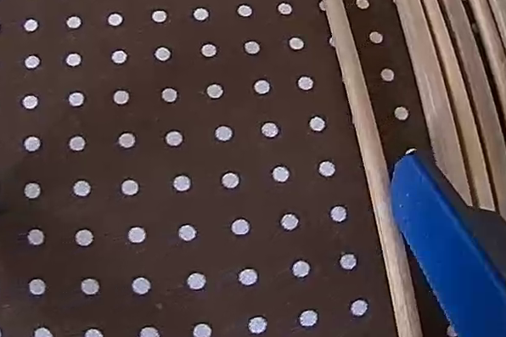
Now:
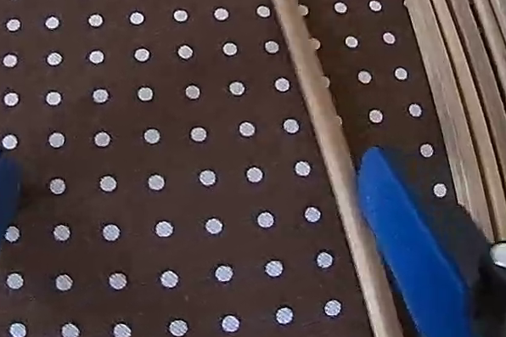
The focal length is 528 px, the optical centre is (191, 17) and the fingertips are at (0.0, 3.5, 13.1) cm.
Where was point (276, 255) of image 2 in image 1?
[250, 263]
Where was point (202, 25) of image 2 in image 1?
[181, 26]
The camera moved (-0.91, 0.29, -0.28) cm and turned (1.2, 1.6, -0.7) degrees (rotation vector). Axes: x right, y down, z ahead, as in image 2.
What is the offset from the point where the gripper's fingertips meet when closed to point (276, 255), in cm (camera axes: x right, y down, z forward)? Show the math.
Same point in image 1: (250, 263)
Lens distortion: significant, but it mostly cancels in the depth
With the camera's turn undone = (250, 263) rotated by (-1.2, -1.6, 0.7) degrees = (233, 277)
Disparity in x = 233 - 276 = -43 px
Pixels from centre = 233 - 191 = 42 px
Depth = (focal length * move right - pixels from centre * move ahead) / disparity = (528 * (-0.91) - 42 * (-0.28)) / (-43) = (-480.48 - (-11.76)) / (-43) = -468.72 / (-43) = 10.9 cm
Right of the camera ~ 1.9 cm
Down from the camera ~ 5.4 cm
From the fingertips = (right, down, depth) - fingertips = (1.9, 5.4, 10.9) - (0.0, 3.5, 13.1) = (1.9, 1.9, -2.2) cm
Would the fingertips close on that exact spot? maybe
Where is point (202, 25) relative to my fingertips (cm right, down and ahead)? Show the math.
Same point in image 1: (181, 26)
Lens distortion: small
With the camera's turn undone = (181, 26) rotated by (-1.2, -1.6, 0.7) degrees = (166, 37)
Disparity in x = 166 - 202 = -36 px
Pixels from centre = 166 - 191 = -25 px
Depth = (focal length * move right - pixels from centre * move ahead) / disparity = (528 * (-0.91) - (-25) * (-0.28)) / (-36) = (-480.48 - 7) / (-36) = -487.48 / (-36) = 13.5 cm
Right of the camera = (x - centre x) * depth / focal length = (202 - 191) * 13.5 / 528 = 0.3 cm
Down from the camera = (y - centre y) * depth / focal length = (25 - 17) * 13.5 / 528 = 0.2 cm
From the fingertips = (right, down, depth) - fingertips = (0.3, 0.2, 13.5) - (0.0, 3.5, 13.1) = (0.3, -3.3, 0.4) cm
Would the fingertips close on that exact spot? no
